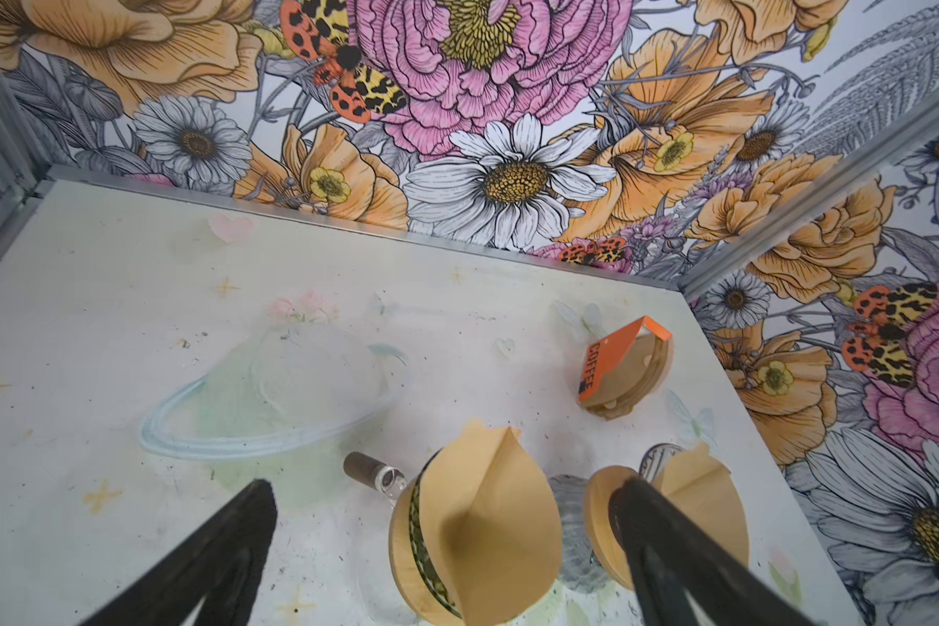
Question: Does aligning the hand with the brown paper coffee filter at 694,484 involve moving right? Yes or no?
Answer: Yes.

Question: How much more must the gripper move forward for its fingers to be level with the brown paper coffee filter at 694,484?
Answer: The brown paper coffee filter at 694,484: 15.7 cm.

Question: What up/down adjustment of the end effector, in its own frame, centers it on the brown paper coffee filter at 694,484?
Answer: The gripper should go 20.3 cm down.

